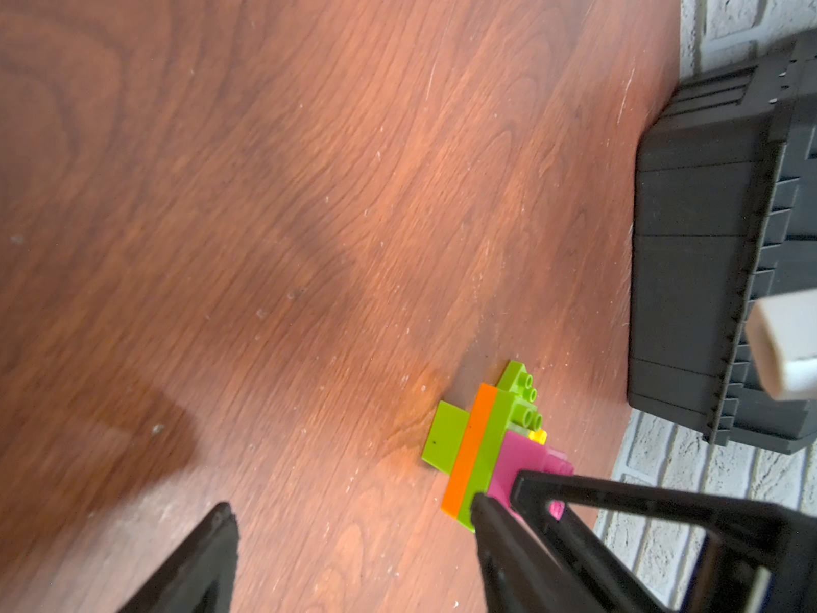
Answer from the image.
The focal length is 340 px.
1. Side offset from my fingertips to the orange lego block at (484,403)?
Approximately 65mm to the right.
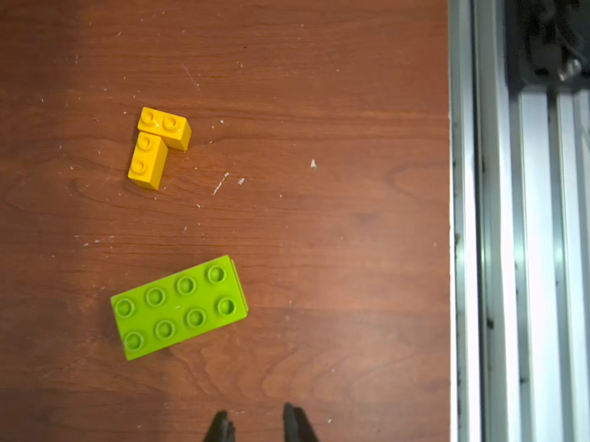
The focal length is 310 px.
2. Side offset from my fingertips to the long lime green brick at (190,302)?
Approximately 40mm to the left.
